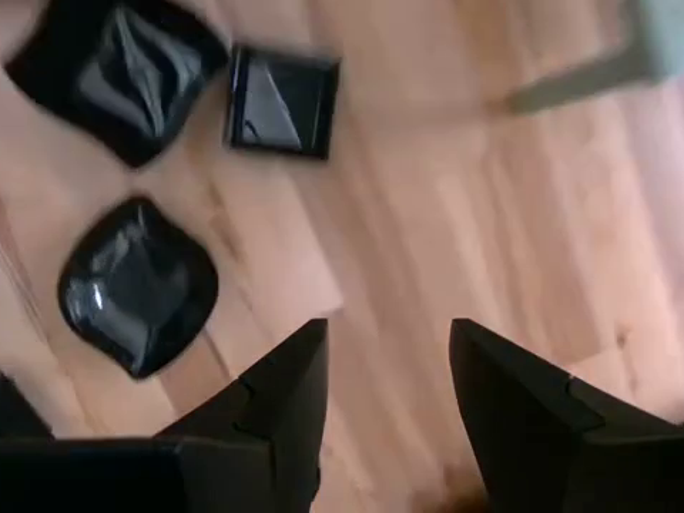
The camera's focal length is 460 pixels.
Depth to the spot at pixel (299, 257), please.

Approximately 11.7 inches

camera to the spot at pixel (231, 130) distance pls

Approximately 10.4 inches

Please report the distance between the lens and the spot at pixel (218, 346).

Approximately 11.9 inches

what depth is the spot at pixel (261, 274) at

Approximately 11.7 inches

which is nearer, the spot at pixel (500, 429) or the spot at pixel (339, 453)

The spot at pixel (500, 429)

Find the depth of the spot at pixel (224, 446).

Approximately 1.7 inches

